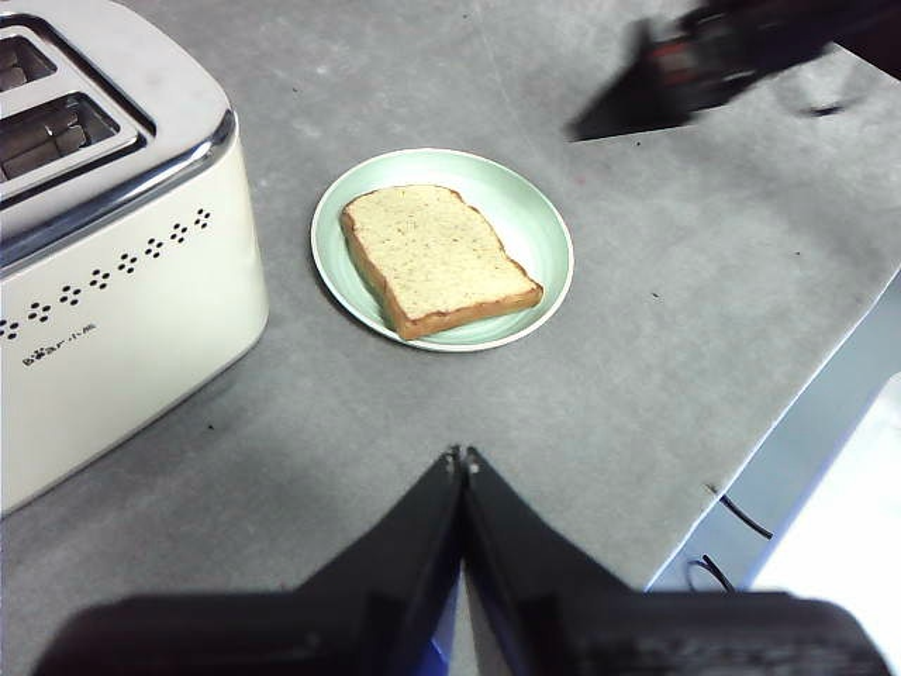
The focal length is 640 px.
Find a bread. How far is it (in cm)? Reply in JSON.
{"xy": [439, 271], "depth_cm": 47.5}
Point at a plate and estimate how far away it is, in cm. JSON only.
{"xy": [532, 233], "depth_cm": 52.8}
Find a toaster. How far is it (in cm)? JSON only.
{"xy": [133, 288], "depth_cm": 29.7}
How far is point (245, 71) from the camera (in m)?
0.604
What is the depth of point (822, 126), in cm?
66.8
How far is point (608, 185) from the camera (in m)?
0.581
